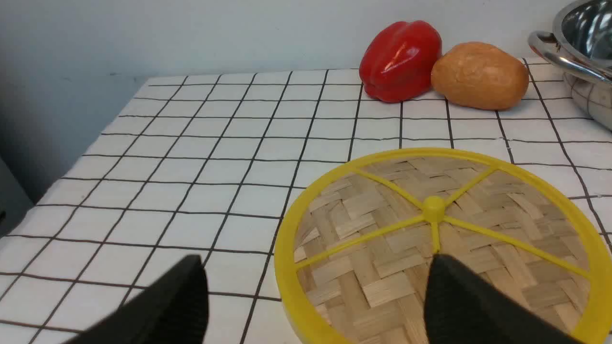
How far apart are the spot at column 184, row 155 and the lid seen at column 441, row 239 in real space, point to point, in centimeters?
around 24.9 centimeters
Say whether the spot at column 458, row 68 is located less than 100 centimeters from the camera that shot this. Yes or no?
yes
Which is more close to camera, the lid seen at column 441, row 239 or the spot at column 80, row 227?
the lid seen at column 441, row 239
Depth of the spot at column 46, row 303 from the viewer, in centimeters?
around 29.1 centimeters
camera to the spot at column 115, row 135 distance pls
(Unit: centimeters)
around 44.7 centimeters
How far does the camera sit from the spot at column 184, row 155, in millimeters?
around 410 millimeters
